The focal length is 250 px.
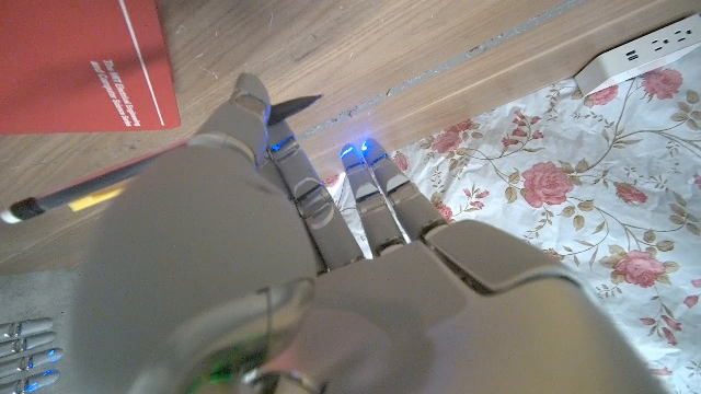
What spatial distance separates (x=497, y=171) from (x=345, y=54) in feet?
1.32

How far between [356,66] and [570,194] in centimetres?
44.8

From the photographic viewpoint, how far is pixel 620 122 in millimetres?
453

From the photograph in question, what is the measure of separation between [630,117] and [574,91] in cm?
9.8

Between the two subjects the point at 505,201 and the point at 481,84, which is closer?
the point at 481,84

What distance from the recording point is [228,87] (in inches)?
9.37

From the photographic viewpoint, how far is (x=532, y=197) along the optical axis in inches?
18.15

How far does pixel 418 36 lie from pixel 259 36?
0.518 feet

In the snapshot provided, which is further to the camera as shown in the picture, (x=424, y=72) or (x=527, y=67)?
(x=527, y=67)

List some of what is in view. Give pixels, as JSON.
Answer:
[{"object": "pencil", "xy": [76, 197]}]

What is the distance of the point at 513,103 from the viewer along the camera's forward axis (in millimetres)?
516

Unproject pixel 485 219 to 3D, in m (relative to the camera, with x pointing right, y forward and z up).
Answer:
(0.282, 0.491, -0.031)

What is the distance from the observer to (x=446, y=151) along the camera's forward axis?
1.773ft

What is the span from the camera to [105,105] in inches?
6.53

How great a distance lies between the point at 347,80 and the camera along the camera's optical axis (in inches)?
11.15

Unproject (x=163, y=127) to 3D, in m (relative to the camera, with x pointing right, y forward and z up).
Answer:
(-0.150, 0.203, 0.057)

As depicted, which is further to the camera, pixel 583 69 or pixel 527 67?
pixel 583 69

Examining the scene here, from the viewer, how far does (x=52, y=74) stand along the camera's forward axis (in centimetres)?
13.7
